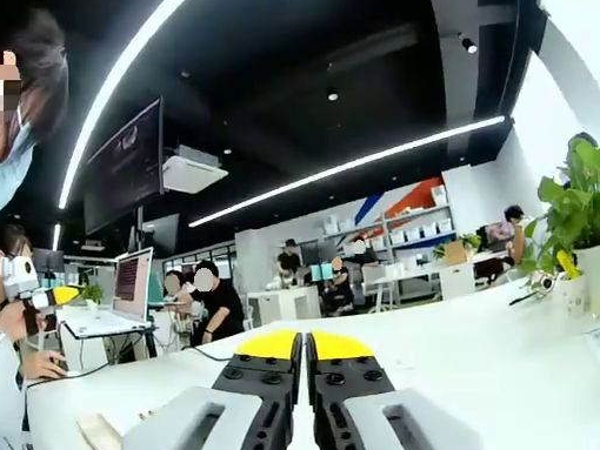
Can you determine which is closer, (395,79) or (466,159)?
(395,79)

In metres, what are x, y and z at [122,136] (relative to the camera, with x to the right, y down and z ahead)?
(-0.679, -0.331, 0.728)

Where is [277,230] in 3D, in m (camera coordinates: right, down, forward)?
(-0.513, 0.132, 5.546)

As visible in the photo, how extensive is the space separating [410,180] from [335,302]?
3096mm

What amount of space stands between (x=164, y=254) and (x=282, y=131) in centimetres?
230.3

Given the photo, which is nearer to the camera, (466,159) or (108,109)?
(108,109)

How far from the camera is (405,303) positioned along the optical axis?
3978mm

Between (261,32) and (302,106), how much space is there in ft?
3.895

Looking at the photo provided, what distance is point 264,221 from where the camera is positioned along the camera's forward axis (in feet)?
18.785

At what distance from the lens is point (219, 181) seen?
4.125 metres

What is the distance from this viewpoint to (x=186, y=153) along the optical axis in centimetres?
291.6

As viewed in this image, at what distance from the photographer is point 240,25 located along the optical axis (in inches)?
63.97

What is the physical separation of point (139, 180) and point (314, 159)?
3577 mm

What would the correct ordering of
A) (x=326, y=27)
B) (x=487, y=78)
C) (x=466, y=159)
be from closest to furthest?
(x=326, y=27), (x=487, y=78), (x=466, y=159)

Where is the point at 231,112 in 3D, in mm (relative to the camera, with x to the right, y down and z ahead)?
(-844, -1369, 2722)

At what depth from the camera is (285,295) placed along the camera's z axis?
3.588 m

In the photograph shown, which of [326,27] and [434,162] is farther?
[434,162]

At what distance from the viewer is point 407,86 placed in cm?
256.0

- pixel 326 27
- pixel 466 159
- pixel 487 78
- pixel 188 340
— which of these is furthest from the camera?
pixel 466 159

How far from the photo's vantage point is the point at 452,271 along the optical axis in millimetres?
2266

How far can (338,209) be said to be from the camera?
5.485m

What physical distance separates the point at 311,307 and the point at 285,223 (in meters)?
2.237

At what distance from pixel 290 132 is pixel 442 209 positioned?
11.084ft
